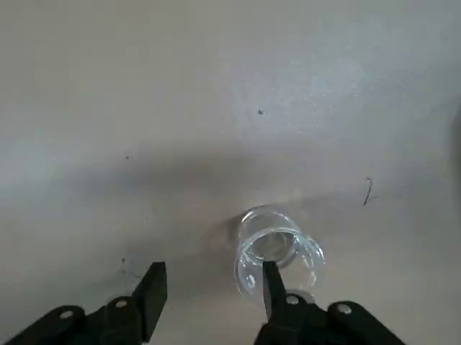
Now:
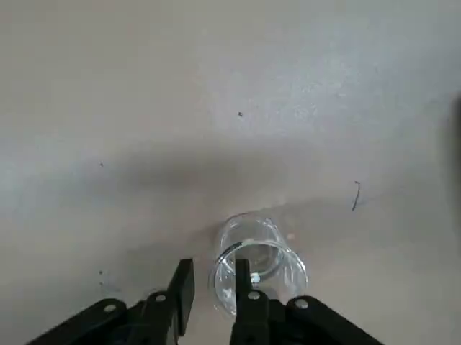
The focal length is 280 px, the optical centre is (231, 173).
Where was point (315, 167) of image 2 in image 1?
[330, 164]
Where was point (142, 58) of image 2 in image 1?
[169, 57]
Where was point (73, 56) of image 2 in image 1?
[102, 54]
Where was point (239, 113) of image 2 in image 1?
[259, 112]
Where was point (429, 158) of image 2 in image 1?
[437, 157]
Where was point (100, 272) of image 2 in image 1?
[123, 260]
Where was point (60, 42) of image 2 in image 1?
[91, 41]
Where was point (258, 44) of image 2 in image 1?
[279, 47]
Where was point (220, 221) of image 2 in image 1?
[238, 213]
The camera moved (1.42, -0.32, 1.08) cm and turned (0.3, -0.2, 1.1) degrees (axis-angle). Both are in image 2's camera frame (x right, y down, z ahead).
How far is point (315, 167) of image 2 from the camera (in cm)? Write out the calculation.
In image 1: (330, 164)
Lens distortion: small
With the camera's turn undone = (330, 164) rotated by (-0.3, 0.2, -1.1) degrees = (331, 164)
Parallax in x = 331 − 315 = 16 px
Pixels from centre = 331 − 231 = 100 px
Depth = (focal length × move right − pixels from centre × move ahead) ÷ parallax = (280 × 1.42 − 100 × 1.08) ÷ 16 = (397.6 − 108) ÷ 16 = 289.6 ÷ 16 = 18.1 cm
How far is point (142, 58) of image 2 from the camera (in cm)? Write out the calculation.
In image 1: (169, 57)
Lens distortion: small
With the camera's turn undone = (169, 57) rotated by (-0.3, 0.2, -1.1) degrees = (168, 60)
Parallax in x = 168 − 142 = 26 px
Pixels from centre = 168 − 231 = -63 px
Depth = (focal length × move right − pixels from centre × move ahead) ÷ parallax = (280 × 1.42 − (-63) × 1.08) ÷ 26 = (397.6 − (-68.04)) ÷ 26 = 465.64 ÷ 26 = 17.9 cm
